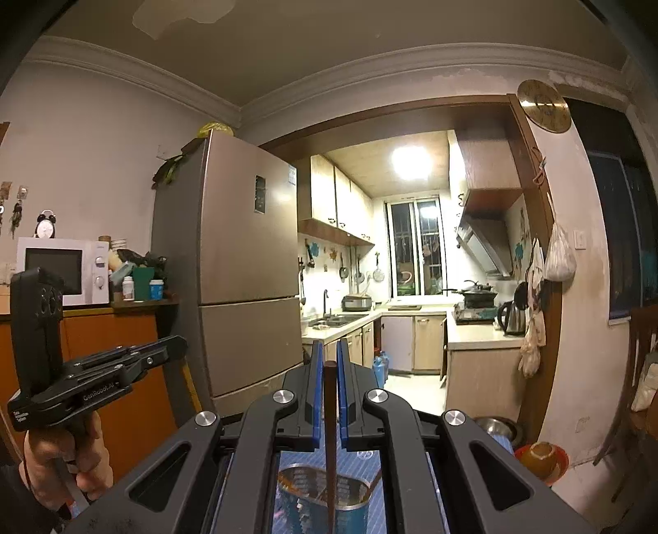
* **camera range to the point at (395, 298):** 338 centimeters
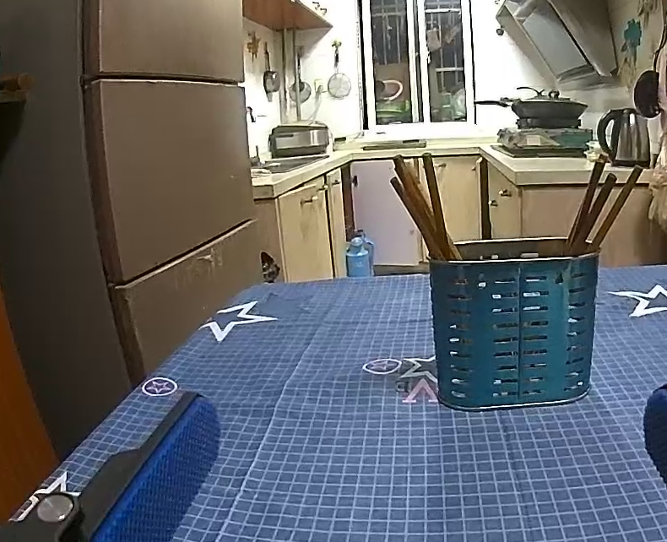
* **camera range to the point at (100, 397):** 93 centimeters
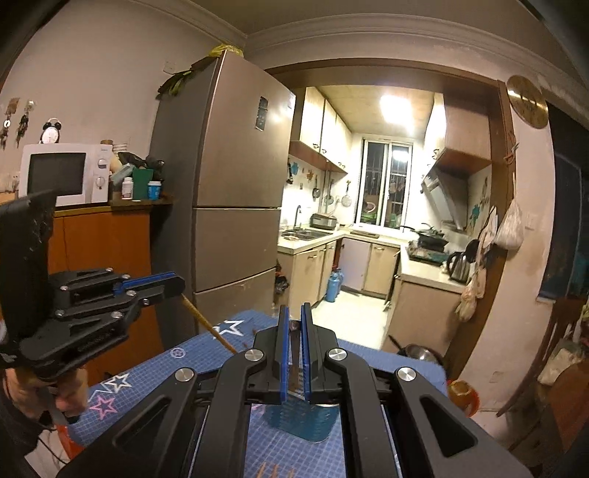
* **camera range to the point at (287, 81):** 136 centimeters
